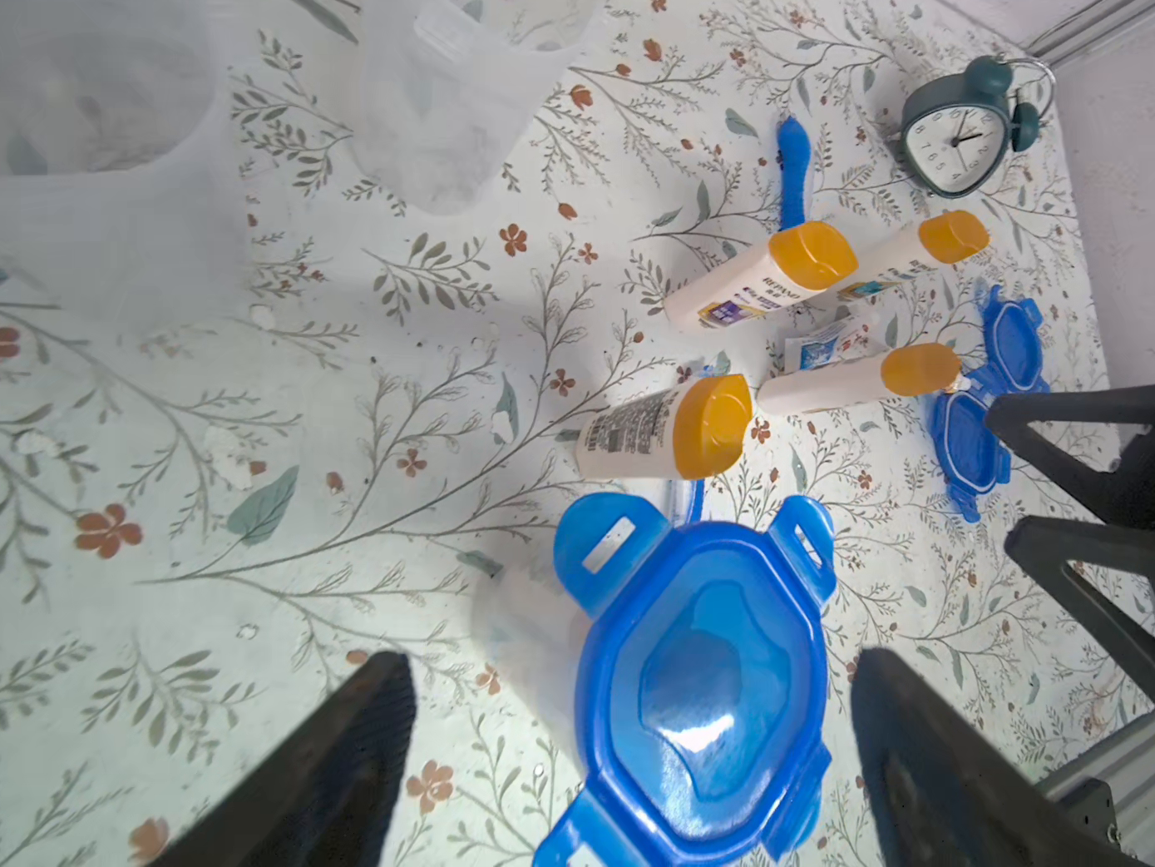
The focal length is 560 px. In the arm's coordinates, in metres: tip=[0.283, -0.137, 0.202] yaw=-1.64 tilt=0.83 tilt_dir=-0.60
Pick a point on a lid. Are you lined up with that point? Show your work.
Lid: at (699, 688)
Where the gripper would land if it went straight down: (444, 563)
Gap right in the picture ≈ 0.043 m
Gap up in the picture ≈ -0.020 m
Picture right, in the arm's axes = (cos(yaw), sin(yaw)) = (cos(-1.64), sin(-1.64)) = (-0.069, -0.998)
Picture up, in the arm's axes = (-sin(yaw), cos(yaw)) = (0.998, -0.069)
Move = gap right × picture right + gap up × picture up = 0.043 × (-0.069, -0.998) + (-0.020) × (0.998, -0.069) = (-0.023, -0.042) m
New position = tip + move = (0.283, -0.137) + (-0.023, -0.042) = (0.260, -0.179) m
Distance to move = √((-0.023)² + (-0.042)²) = 0.048 m
Lined up (within 0.02 m)? 0.048 ≥ 0.02, so no
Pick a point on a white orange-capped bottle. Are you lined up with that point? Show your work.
White orange-capped bottle: at (678, 435)
Where the gripper would land if it went straight down: (444, 563)
Gap right in the picture ≈ 0.071 m
Gap up in the picture ≈ 0.051 m
Picture right, in the arm's axes = (cos(yaw), sin(yaw)) = (cos(-1.64), sin(-1.64)) = (-0.069, -0.998)
Picture up, in the arm's axes = (-sin(yaw), cos(yaw)) = (0.998, -0.069)
Move = gap right × picture right + gap up × picture up = 0.071 × (-0.069, -0.998) + 0.051 × (0.998, -0.069) = (0.046, -0.074) m
New position = tip + move = (0.283, -0.137) + (0.046, -0.074) = (0.329, -0.211) m
Distance to move = √(0.046² + (-0.074)²) = 0.087 m
Lined up (within 0.02 m)? 0.087 ≥ 0.02, so no
